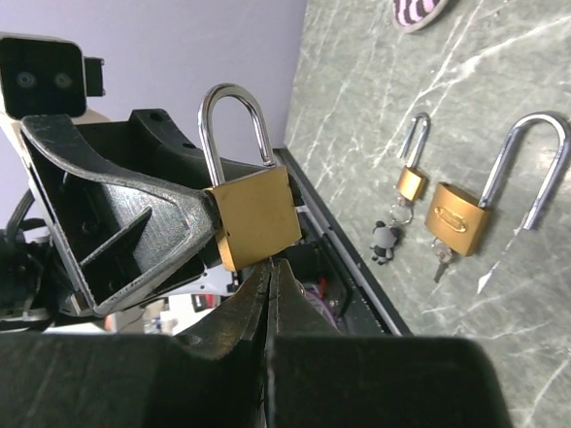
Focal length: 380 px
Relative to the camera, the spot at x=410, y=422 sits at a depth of thirty millimetres.
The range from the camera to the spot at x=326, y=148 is five hundred eighty-eight millimetres.
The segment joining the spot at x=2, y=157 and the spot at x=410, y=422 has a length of eight hundred six millimetres.
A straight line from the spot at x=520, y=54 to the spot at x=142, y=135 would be two hundred seventy-two millimetres long.
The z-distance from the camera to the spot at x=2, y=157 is six hundred fifty-four millimetres.
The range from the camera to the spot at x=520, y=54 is two hundred seventy-nine millimetres.
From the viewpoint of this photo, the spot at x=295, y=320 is eighty-five millimetres away.
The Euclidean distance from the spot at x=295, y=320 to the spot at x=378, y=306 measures four hundred twenty-six millimetres.
